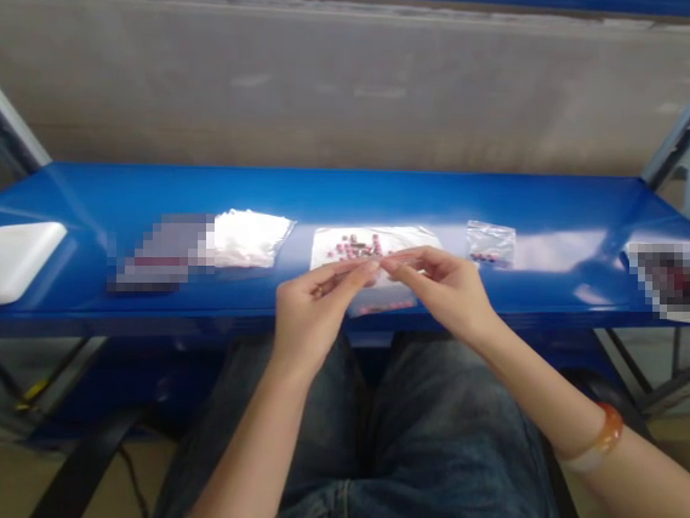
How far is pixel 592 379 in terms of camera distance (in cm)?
42.4

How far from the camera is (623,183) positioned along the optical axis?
673mm

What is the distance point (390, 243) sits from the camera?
0.53m

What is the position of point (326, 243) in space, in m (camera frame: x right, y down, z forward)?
(-0.023, -0.028, 0.537)

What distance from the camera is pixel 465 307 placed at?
12.17 inches

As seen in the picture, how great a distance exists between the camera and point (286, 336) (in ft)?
1.06

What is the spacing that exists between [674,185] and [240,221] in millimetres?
798

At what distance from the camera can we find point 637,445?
0.27 meters

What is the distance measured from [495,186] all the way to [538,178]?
10.0 cm

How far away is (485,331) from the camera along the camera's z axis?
0.30 meters

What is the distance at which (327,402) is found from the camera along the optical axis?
0.53 meters

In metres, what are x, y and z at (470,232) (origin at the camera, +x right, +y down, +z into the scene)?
(0.182, -0.049, 0.543)

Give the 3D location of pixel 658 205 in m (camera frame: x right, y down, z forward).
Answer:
(0.646, -0.137, 0.691)

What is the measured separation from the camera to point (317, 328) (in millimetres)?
321
